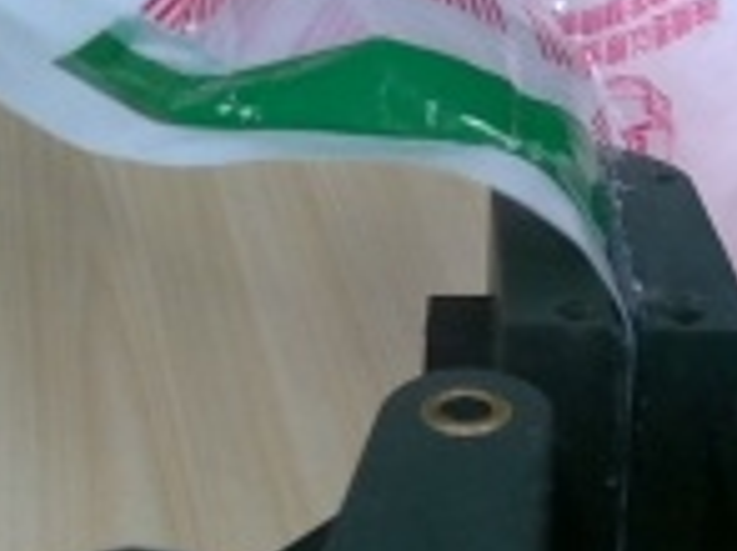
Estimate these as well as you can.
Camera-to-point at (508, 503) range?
~2.6 in
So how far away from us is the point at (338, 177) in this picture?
~13.3 in
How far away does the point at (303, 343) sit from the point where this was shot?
~11.9 in
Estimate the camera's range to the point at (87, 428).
~11.2 in
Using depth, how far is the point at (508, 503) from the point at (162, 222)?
~10.5 in
